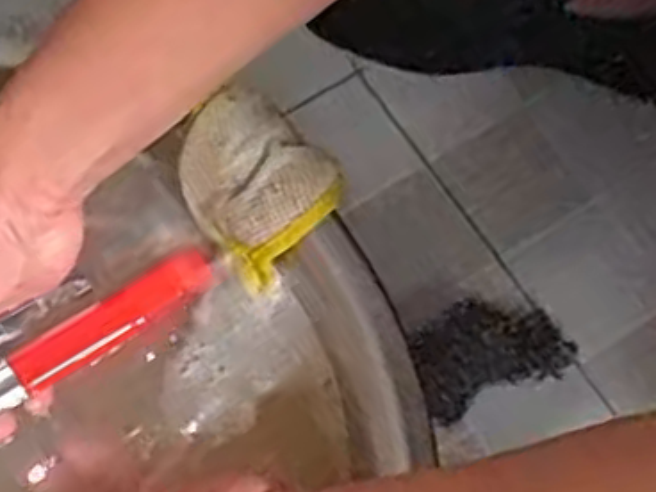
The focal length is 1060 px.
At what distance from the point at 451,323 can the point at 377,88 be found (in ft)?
0.52

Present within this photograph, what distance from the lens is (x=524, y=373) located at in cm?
63.8

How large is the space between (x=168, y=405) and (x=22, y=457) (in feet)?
0.24

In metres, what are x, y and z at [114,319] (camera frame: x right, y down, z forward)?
(-0.103, 0.036, 0.504)

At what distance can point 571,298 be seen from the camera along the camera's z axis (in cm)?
67.8

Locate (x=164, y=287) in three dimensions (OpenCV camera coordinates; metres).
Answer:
(-0.080, 0.020, 0.513)

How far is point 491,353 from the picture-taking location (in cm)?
64.3

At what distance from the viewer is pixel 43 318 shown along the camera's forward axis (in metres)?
0.50

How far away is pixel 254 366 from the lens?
1.675 ft

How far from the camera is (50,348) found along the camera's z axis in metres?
0.49

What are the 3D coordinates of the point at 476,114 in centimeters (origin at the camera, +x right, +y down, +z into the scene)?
(8.9, -8.1, 70.6)

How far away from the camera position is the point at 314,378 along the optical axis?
0.51 m

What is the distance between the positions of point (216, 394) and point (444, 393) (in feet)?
0.57

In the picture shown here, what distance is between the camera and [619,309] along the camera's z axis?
2.225 feet

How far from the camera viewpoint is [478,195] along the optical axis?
693 mm
